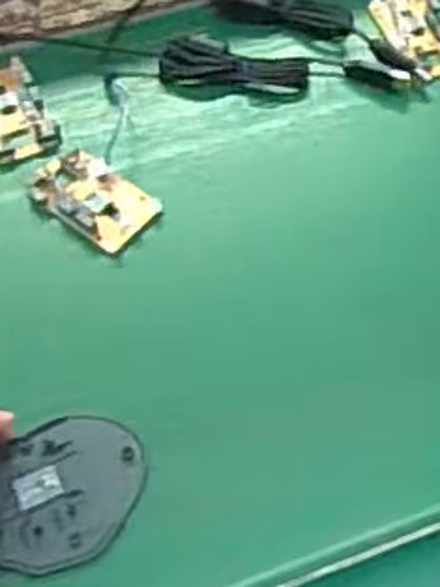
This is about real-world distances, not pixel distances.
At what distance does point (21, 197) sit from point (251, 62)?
0.606 feet

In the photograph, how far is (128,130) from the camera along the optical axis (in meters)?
0.71

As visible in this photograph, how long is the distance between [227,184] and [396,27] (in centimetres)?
18.3

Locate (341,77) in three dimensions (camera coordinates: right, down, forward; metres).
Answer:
(0.083, -0.147, 0.725)

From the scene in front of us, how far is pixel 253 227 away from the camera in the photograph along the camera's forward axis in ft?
2.21

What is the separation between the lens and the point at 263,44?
0.75 metres

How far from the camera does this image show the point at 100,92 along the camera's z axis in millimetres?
730

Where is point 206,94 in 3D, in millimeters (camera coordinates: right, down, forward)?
(-9, -135, 727)

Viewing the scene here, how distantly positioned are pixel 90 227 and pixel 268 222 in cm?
11.0

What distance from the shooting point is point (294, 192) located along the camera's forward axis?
686 millimetres

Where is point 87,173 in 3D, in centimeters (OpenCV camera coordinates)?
(-8.4, -7.6, 68.7)

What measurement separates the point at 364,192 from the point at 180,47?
17.1 cm

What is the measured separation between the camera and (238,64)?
0.74m

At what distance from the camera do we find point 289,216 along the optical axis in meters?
0.68

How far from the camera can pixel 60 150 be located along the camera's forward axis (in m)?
0.70

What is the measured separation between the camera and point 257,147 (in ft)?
2.29
